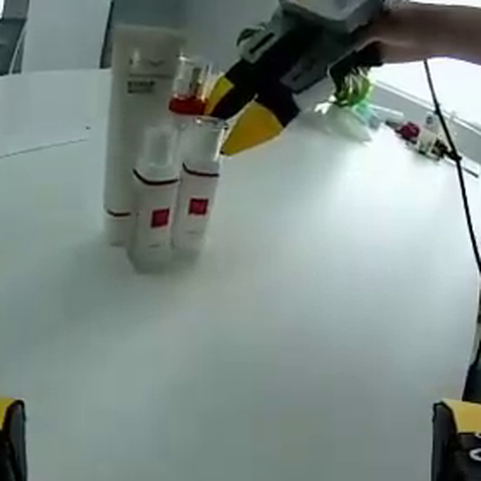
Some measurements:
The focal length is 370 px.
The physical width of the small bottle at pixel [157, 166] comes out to 3.1 centimeters.
